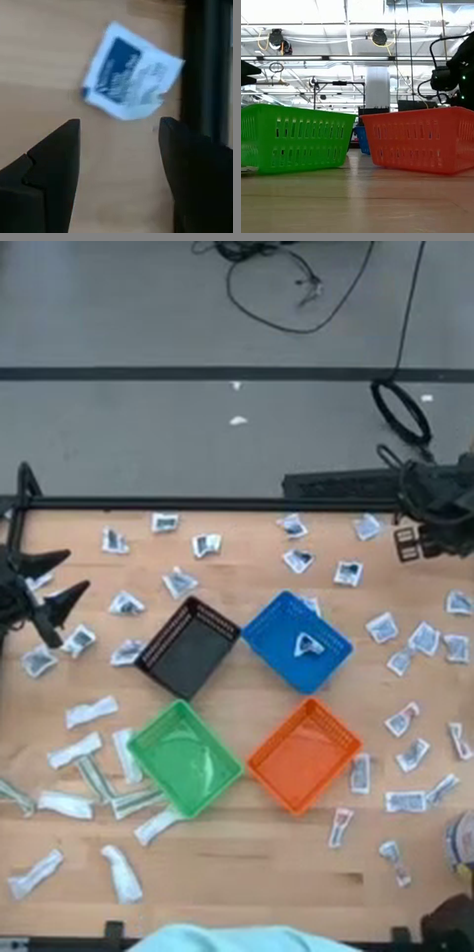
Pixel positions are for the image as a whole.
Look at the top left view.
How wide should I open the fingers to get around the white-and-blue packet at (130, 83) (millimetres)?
~47 mm
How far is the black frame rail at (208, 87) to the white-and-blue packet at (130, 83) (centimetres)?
~4.6 cm
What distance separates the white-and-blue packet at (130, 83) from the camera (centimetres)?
~15.7 cm
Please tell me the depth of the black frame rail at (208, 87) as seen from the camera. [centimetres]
~16.1 cm
